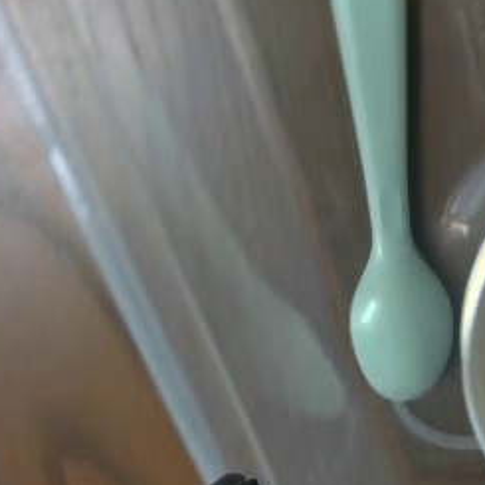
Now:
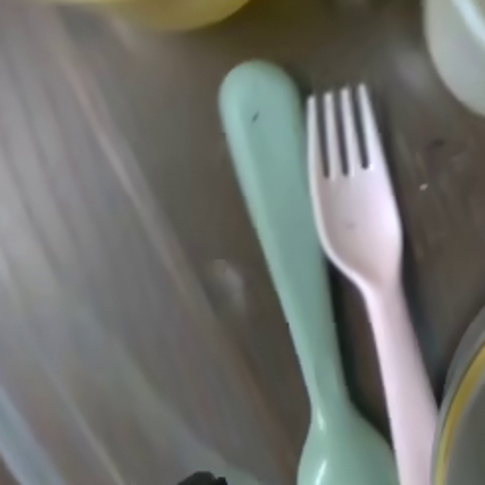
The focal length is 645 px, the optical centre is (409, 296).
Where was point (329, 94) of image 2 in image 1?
out of view
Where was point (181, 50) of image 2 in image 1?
out of view
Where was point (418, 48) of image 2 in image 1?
out of view
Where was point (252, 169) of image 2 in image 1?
out of view
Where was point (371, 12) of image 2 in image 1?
out of view
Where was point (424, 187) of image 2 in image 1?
out of view
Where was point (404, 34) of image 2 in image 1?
out of view
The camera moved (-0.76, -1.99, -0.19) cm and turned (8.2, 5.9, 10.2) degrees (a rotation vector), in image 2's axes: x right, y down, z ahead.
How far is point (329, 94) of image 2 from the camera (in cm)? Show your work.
In image 1: out of view, so can't triangulate
Estimated depth ~ 19.1 cm
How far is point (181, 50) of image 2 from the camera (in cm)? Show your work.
In image 1: out of view, so can't triangulate
Estimated depth ~ 18.3 cm
